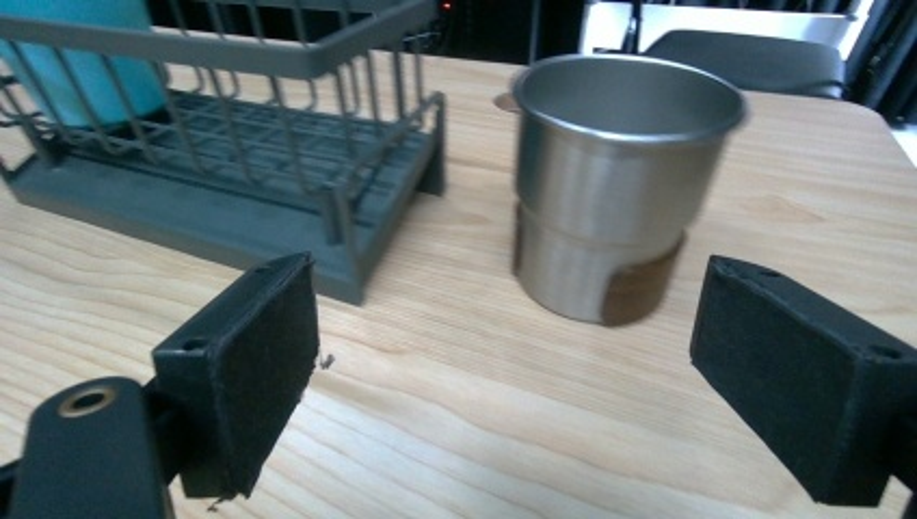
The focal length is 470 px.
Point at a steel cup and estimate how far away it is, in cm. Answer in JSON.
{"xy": [621, 184], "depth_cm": 14.4}
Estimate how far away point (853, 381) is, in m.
0.06
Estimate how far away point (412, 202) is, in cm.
26.2
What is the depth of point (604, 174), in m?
0.14
